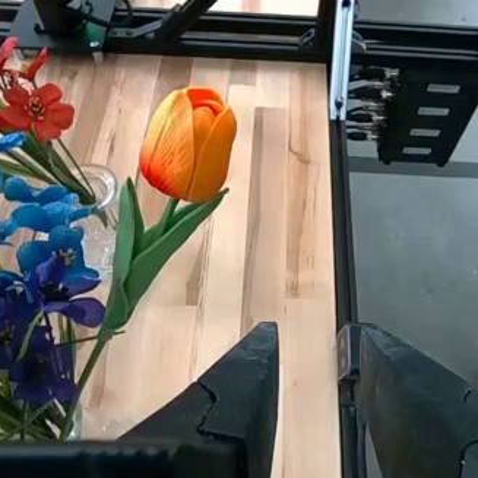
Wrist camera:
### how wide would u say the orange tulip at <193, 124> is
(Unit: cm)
3.2cm

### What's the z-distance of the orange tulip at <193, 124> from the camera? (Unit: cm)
17.0cm

